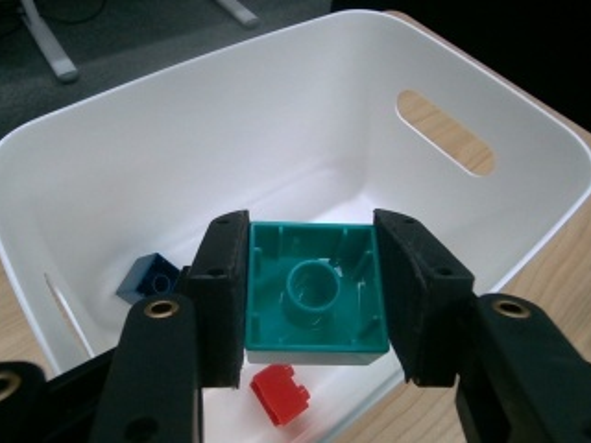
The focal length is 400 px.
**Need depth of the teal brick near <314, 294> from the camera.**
3.9 in from the camera.

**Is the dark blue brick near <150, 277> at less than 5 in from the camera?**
No

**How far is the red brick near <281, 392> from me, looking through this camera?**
It's 9.5 in away.

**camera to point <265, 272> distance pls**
4.0 in.

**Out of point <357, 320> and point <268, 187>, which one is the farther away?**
Point <268, 187> is the farther one.

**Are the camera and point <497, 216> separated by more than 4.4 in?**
Yes

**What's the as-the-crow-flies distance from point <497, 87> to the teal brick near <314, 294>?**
Close to 7.9 in.

